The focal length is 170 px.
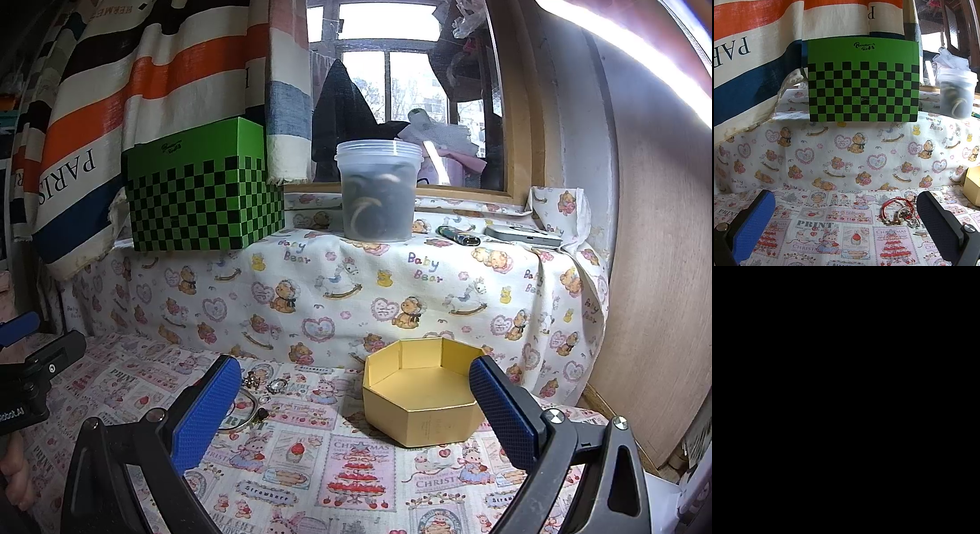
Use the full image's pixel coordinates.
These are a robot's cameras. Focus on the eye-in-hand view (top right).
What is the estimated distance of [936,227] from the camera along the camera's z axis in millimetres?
72

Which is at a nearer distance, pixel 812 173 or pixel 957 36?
pixel 812 173

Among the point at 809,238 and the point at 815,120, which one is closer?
the point at 809,238

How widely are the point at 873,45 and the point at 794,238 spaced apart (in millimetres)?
295

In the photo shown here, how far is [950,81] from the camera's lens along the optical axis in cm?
28.3

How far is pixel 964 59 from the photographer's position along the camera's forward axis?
415 mm

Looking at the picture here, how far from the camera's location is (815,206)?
0.262 metres

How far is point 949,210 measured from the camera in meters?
0.230

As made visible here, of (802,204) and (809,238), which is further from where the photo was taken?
(802,204)

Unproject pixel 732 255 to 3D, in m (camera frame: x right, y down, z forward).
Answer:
(-0.047, 0.049, 0.042)

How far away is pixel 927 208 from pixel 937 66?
0.487m

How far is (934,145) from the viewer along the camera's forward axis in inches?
11.33

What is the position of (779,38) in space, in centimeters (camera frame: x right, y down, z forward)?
(-12.2, -17.5, 25.4)

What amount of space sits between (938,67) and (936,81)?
0.156ft

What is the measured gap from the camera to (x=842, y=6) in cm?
28.8

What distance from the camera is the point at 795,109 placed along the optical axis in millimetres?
381

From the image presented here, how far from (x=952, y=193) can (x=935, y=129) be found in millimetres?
139
